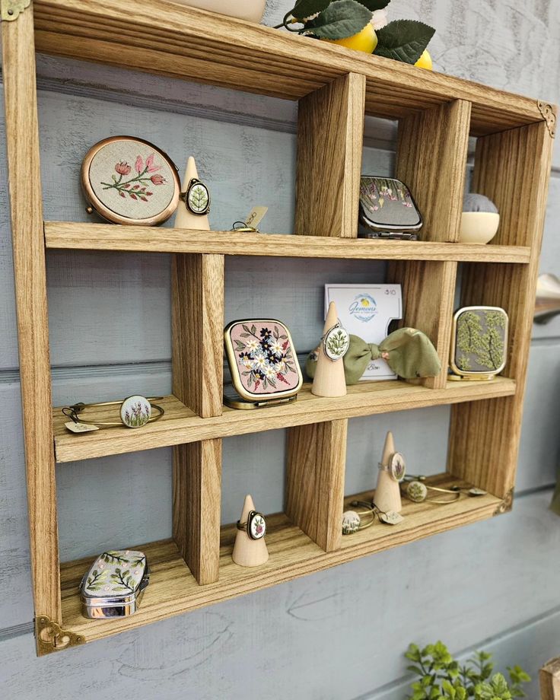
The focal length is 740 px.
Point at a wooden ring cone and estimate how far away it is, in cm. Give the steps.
Position in the image: (328, 367)
Endpoints: (329, 396), (331, 301)
Span in the image = √((331 − 329)² + (396 − 301)²) = 95 px
Real span ≈ 6.8 cm
Depth = focal length × real span ÷ span in the image = 740 × 6.8 ÷ 95 = 53.0 cm
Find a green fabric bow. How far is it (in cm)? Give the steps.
Position in the image: (393, 351)
Endpoints: (305, 364), (436, 352)
Span in the image = √((436 − 305)² + (364 − 352)²) = 132 px
Real span ≈ 9.9 cm
Depth = focal length × real span ÷ span in the image = 740 × 9.9 ÷ 132 = 55.5 cm
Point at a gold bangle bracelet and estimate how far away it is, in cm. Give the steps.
Position in the image: (128, 412)
Endpoints: (64, 414), (163, 410)
Span in the image = √((163 − 64)² + (414 − 410)²) = 99 px
Real span ≈ 6.2 cm
Depth = focal length × real span ÷ span in the image = 740 × 6.2 ÷ 99 = 46.3 cm
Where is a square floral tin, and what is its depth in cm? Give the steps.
Position in the image: (262, 361)
Endpoints: (244, 319), (278, 400)
Span in the image = √((278 − 244)² + (400 − 319)²) = 88 px
Real span ≈ 6.0 cm
Depth = focal length × real span ÷ span in the image = 740 × 6.0 ÷ 88 = 50.5 cm
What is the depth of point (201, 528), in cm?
48.4
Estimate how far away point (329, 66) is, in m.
0.470
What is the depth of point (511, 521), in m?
0.766
